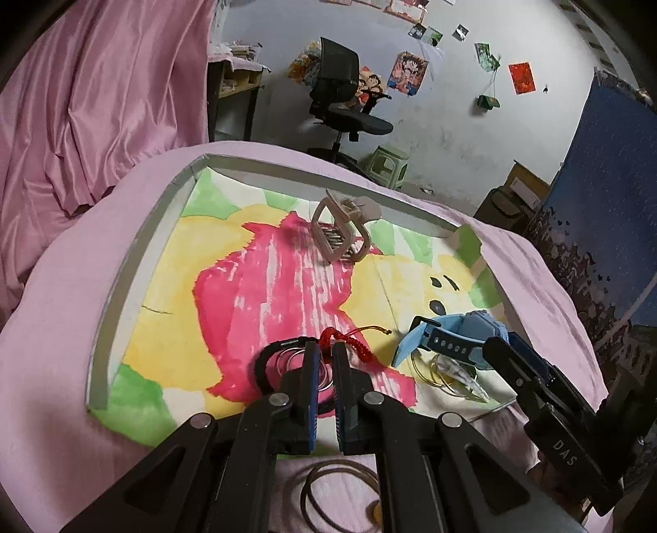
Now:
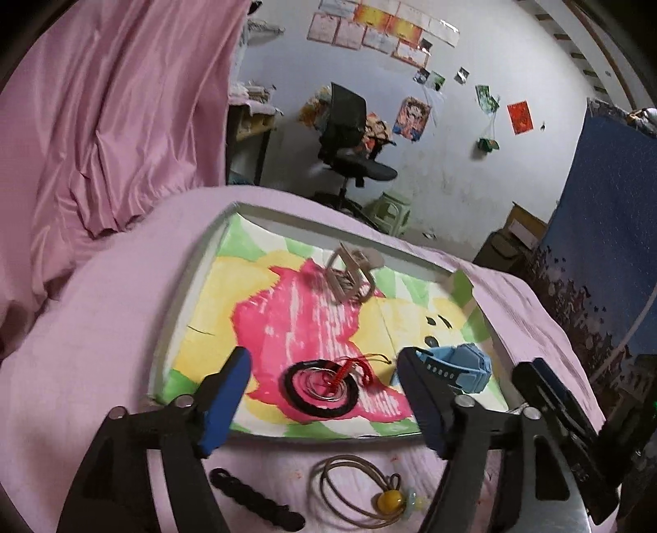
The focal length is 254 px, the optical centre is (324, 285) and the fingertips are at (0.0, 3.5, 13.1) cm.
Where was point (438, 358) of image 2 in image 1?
[446, 329]
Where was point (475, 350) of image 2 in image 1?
[488, 319]
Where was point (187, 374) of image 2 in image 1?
[138, 368]
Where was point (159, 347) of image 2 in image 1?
[98, 341]
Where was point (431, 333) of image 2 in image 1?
[436, 297]
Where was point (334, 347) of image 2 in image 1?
[320, 319]
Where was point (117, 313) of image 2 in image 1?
[71, 301]
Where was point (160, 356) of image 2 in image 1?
[100, 351]
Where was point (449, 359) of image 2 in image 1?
[458, 329]
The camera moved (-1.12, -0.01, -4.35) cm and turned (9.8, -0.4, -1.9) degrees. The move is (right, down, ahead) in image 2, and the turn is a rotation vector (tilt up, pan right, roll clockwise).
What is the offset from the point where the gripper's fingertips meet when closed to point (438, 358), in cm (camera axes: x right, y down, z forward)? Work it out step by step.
Match in image 1: (446, 329)
Lens distortion: too large to triangulate
Estimated depth ~ 21.9 cm
Right of the camera ~ 10.9 cm
Down from the camera ~ 7.0 cm
From the fingertips = (right, down, depth) - fingertips = (10.9, 7.0, 21.9) - (0.0, 3.5, 13.1) = (10.9, 3.5, 8.8) cm
Between the fingers? no
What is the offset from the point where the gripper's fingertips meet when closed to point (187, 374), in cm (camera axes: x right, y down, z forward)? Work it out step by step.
Match in image 1: (138, 368)
Lens distortion: too large to triangulate
Estimated depth ~ 13.7 cm
Right of the camera ~ -8.7 cm
Down from the camera ~ 5.6 cm
From the fingertips = (right, down, depth) - fingertips = (-8.7, 5.6, 13.7) - (0.0, 3.5, 13.1) = (-8.7, 2.1, 0.6) cm
Between the fingers? no
